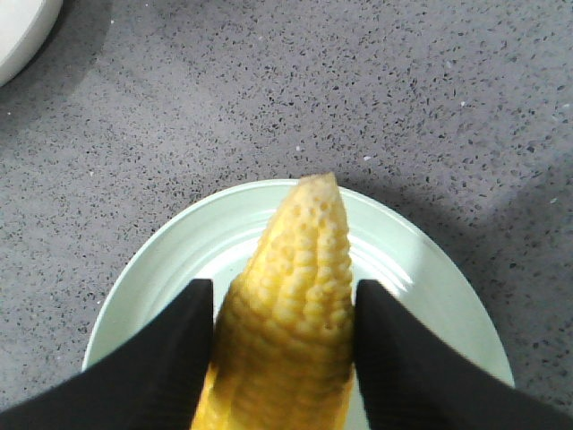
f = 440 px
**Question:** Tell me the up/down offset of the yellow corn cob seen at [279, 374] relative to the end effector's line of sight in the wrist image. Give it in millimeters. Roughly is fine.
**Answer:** Looks like 8 mm down.

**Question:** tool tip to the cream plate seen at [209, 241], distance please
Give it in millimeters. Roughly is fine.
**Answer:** Approximately 112 mm.

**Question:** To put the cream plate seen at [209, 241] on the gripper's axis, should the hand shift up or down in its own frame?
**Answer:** In gripper coordinates, pointing straight at the cream plate seen at [209, 241] requires the gripper to move down.

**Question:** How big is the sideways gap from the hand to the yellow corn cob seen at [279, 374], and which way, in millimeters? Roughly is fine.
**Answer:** For the yellow corn cob seen at [279, 374]: 2 mm left.

